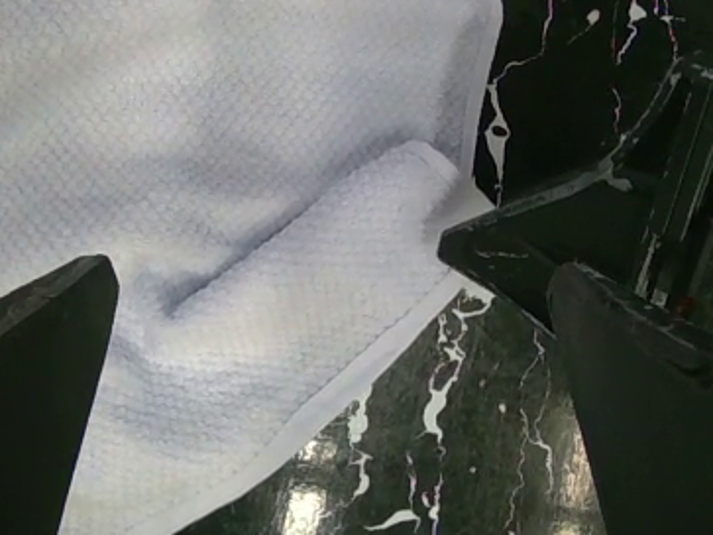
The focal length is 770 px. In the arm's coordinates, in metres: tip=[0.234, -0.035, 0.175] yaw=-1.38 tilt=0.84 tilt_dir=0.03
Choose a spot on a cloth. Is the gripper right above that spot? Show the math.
Cloth: pixel (179, 38)
Where the gripper would land: (267, 211)
Error right in the picture ≈ -0.034 m
Error up in the picture ≈ 0.068 m
Picture right, in the arm's axes = (cos(yaw), sin(yaw)) = (cos(-1.38), sin(-1.38)) = (0.190, -0.982)
Picture up, in the arm's axes = (-sin(yaw), cos(yaw)) = (0.982, 0.190)
Move = error right · picture right + error up · picture up = -0.034 · (0.190, -0.982) + 0.068 · (0.982, 0.190) = (0.060, 0.046) m
Goal = tip + move = (0.234, -0.035) + (0.060, 0.046) = (0.294, 0.011) m
Distance to move = √(0.060² + 0.046²) = 0.076 m
Lined up (within 0.02 m)? 0.076 ≥ 0.02, so no
